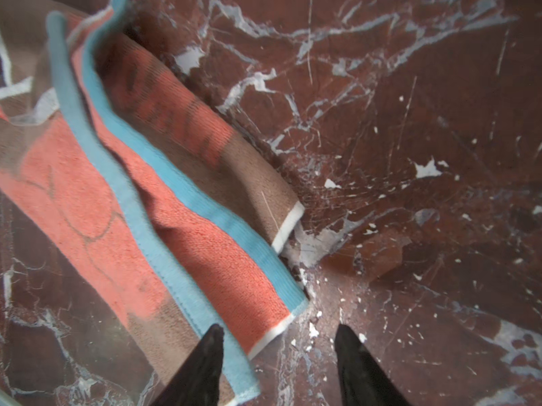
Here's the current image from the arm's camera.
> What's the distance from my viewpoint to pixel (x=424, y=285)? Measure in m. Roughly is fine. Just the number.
0.12
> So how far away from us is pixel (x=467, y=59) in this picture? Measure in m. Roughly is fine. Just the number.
0.11
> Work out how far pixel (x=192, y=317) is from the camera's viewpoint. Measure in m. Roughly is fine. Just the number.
0.13
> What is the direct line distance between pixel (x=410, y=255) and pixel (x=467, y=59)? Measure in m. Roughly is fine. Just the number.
0.10
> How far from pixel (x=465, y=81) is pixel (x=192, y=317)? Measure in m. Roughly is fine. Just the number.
0.18
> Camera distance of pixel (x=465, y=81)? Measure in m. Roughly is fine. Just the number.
0.11
